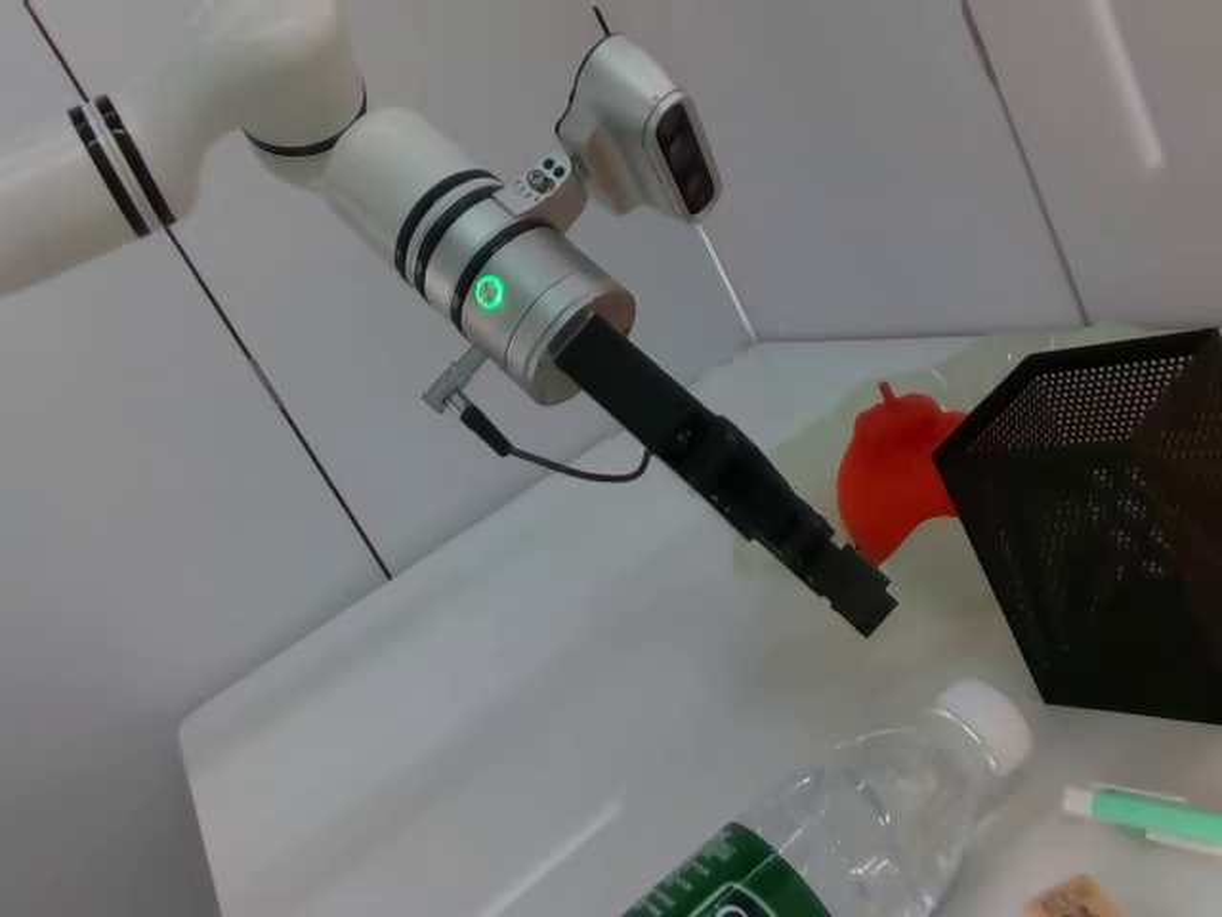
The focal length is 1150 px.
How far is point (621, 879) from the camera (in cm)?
46.2
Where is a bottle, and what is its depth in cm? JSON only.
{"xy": [863, 835], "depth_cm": 36.0}
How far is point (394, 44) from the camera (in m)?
0.942
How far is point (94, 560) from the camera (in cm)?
88.4
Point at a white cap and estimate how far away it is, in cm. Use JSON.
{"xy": [978, 705], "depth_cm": 38.9}
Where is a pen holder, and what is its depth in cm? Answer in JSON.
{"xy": [1083, 472], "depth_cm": 37.1}
